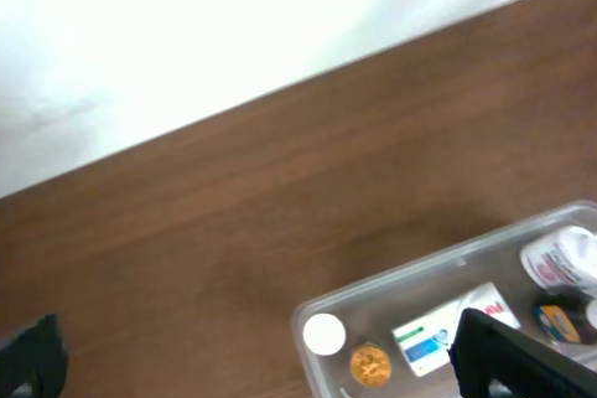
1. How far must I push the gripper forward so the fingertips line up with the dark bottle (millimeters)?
210 millimetres
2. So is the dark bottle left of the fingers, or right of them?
right
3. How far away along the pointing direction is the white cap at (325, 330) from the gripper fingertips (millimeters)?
200 millimetres
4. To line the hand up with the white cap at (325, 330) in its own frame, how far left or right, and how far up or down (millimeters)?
56 millimetres to the right; 201 millimetres down
